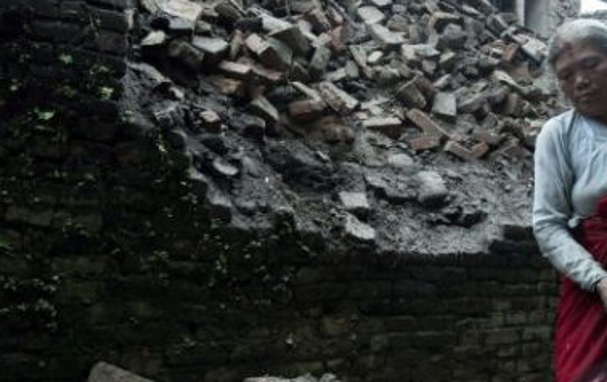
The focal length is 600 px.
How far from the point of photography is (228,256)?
11.3ft

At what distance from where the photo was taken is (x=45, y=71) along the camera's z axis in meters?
3.25

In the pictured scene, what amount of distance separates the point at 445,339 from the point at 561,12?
10.1 metres

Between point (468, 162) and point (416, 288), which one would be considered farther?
point (468, 162)

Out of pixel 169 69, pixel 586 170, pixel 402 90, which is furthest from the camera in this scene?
pixel 402 90

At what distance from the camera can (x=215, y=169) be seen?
12.3 ft

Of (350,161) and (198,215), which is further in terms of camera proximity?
(350,161)

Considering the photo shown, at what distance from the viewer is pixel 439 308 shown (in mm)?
3919

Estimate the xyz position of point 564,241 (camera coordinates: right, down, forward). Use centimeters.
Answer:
(95, 18, 208)

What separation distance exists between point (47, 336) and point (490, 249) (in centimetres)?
274

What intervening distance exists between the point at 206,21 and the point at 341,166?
180 centimetres

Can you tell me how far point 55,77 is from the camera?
3254 mm

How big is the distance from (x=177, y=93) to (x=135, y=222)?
1076 mm

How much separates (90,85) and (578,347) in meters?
2.63

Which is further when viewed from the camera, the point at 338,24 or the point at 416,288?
the point at 338,24

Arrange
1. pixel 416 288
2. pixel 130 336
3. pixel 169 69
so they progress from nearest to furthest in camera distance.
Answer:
pixel 130 336, pixel 416 288, pixel 169 69

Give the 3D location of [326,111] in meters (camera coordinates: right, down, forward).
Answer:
(0.20, -0.63, 4.93)

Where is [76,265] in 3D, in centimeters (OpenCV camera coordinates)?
(-109, 37, 317)

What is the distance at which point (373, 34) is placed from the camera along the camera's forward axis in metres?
6.72

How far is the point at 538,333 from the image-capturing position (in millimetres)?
4175

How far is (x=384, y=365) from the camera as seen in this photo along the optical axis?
3723 millimetres

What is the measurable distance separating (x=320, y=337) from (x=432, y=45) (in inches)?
177

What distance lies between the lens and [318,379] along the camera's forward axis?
3.47 meters
